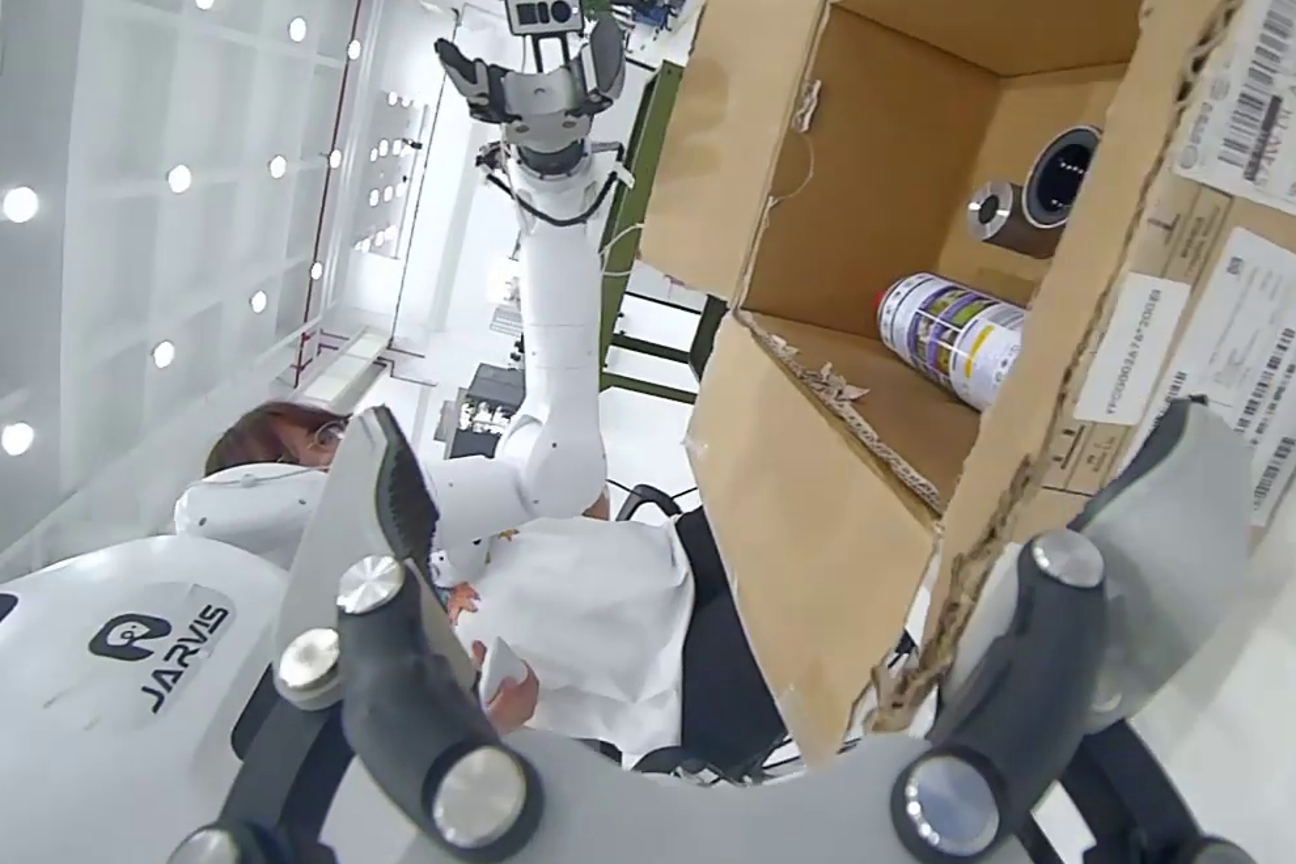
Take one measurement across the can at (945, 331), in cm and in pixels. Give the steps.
Actual size: about 6.0 cm
Endpoints: (924, 374), (969, 287)
Size in the image = sqrt((969 - 924)^2 + (374 - 287)^2) = 98 px
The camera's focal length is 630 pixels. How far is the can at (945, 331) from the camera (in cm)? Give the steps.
Depth = focal length * actual size / size in the image = 630 * 6.0 / 98 = 38.6 cm
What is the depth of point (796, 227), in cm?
46.8
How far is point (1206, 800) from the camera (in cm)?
24.9
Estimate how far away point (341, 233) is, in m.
6.44
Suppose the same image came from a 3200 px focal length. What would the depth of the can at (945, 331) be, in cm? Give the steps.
Depth = focal length * actual size / size in the image = 3200 * 6.0 / 98 = 195.9 cm
